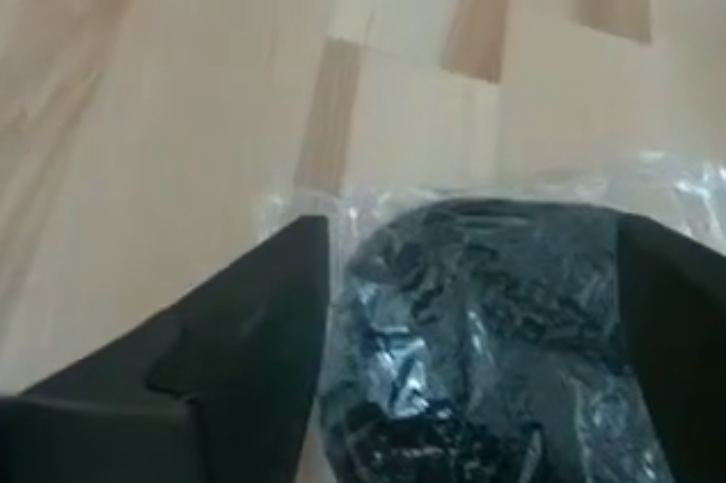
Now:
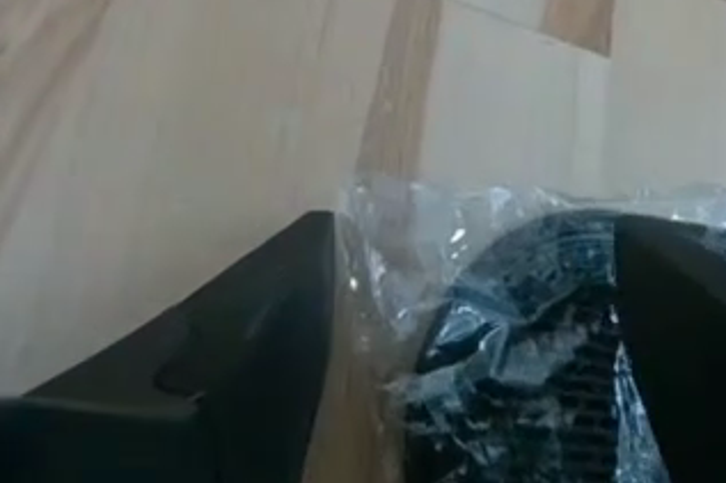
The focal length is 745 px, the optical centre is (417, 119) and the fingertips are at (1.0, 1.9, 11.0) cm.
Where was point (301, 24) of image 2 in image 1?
[251, 79]
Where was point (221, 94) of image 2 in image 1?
[195, 141]
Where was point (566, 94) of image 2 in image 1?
[464, 114]
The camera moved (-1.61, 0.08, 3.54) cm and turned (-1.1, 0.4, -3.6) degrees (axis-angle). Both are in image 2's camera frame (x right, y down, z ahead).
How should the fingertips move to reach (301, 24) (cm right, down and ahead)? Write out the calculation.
Match in image 1: (251, 79)
Lens distortion: small
With the camera's turn undone = (251, 79) rotated by (1.1, -0.4, 3.6) degrees = (249, 54)
Parallax in x = 249 − 301 = -52 px
Pixels from centre = 249 − 417 = -168 px
Depth = (focal length × move right − pixels from centre × move ahead) / parallax = (745 × (-1.61) − (-168) × 3.54) / (-52) = (-1199.45 − (-594.72)) / (-52) = -604.73 / (-52) = 11.6 cm
Right of the camera = (x − centre x) × depth / focal length = (301 − 417) × 11.6 / 745 = -1.8 cm
Down from the camera = (y − centre y) × depth / focal length = (24 − 119) × 11.6 / 745 = -1.5 cm
From the fingertips = (right, down, depth) − fingertips = (-1.8, -1.5, 11.6) − (1.0, 1.9, 11.0) = (-2.8, -3.4, 0.6) cm
Would closing now pinch that exact spot? no
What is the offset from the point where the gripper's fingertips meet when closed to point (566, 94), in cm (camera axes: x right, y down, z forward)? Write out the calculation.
Match in image 1: (464, 114)
Lens distortion: small
With the camera's turn undone = (464, 114) rotated by (1.1, -0.4, 3.6) degrees = (459, 103)
Parallax in x = 459 − 566 = -107 px
Pixels from centre = 459 − 417 = 42 px
Depth = (focal length × move right − pixels from centre × move ahead) / parallax = (745 × (-1.61) − 42 × 3.54) / (-107) = (-1199.45 − 148.68) / (-107) = -1348.13 / (-107) = 12.6 cm
Right of the camera = (x − centre x) × depth / focal length = (566 − 417) × 12.6 / 745 = 2.5 cm
Down from the camera = (y − centre y) × depth / focal length = (94 − 119) × 12.6 / 745 = -0.4 cm
From the fingertips = (right, down, depth) − fingertips = (2.5, -0.4, 12.6) − (1.0, 1.9, 11.0) = (1.5, -2.3, 1.6) cm
Would closing now pinch that exact spot? no
